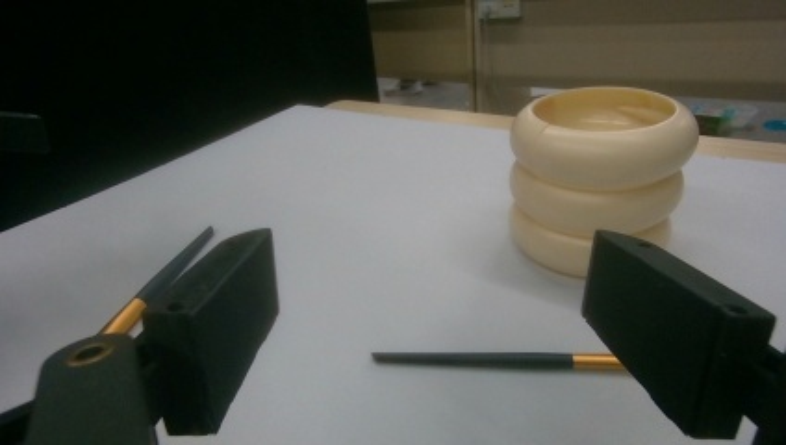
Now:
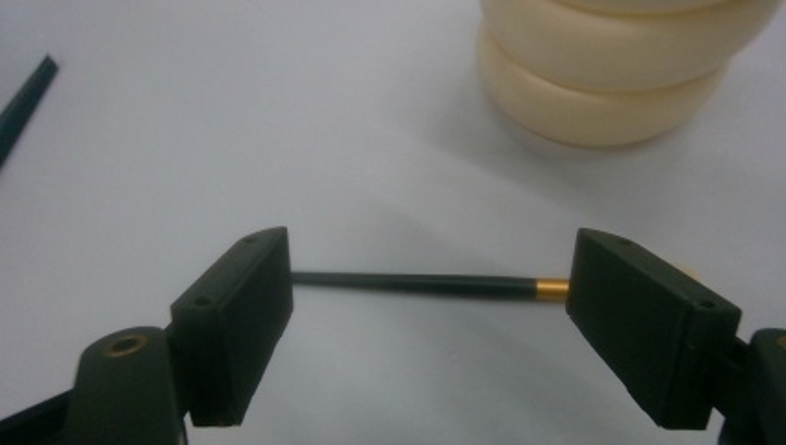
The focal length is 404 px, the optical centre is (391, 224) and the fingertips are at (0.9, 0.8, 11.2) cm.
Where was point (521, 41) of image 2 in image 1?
[539, 207]
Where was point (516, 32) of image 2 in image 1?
[535, 203]
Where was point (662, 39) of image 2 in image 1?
[623, 204]
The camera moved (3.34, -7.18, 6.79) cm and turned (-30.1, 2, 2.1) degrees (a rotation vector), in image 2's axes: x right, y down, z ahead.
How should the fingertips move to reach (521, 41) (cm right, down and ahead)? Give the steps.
In image 1: (539, 207)
Lens distortion: small
With the camera's turn undone = (539, 207) rotated by (30.1, -2, -2.1) degrees = (544, -38)
Disparity in y = -38 − 41 = -79 px
Pixels from centre = -38 − 224 = -262 px
Depth = (focal length × move down − pixels from centre × move ahead) / disparity = (404 × (-7.18) − (-262) × 6.79) / (-79) = (-2900.72 − (-1778.98)) / (-79) = -1121.74 / (-79) = 14.2 cm
Right of the camera = (x − centre x) × depth / focal length = (521 − 391) × 14.2 / 404 = 4.6 cm
Down from the camera = (y − centre y) × depth / focal length = (41 − 224) × 14.2 / 404 = -6.4 cm
From the fingertips = (right, down, depth) − fingertips = (4.6, -6.4, 14.2) − (0.9, 0.8, 11.2) = (3.7, -7.2, 3.0) cm
If I closed now, would that point be between the fingertips? no
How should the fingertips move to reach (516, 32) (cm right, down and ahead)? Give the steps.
In image 1: (535, 203)
Lens distortion: small
With the camera's turn undone = (535, 203) rotated by (30.1, -2, -2.1) degrees = (540, -44)
Disparity in y = -44 − 32 = -76 px
Pixels from centre = -44 − 224 = -268 px
Depth = (focal length × move down − pixels from centre × move ahead) / disparity = (404 × (-7.18) − (-268) × 6.79) / (-76) = (-2900.72 − (-1819.72)) / (-76) = -1081 / (-76) = 14.2 cm
Right of the camera = (x − centre x) × depth / focal length = (516 − 391) × 14.2 / 404 = 4.4 cm
Down from the camera = (y − centre y) × depth / focal length = (32 − 224) × 14.2 / 404 = -6.7 cm
From the fingertips = (right, down, depth) − fingertips = (4.4, -6.7, 14.2) − (0.9, 0.8, 11.2) = (3.5, -7.5, 3.0) cm
If I closed now, would that point be between the fingertips? no
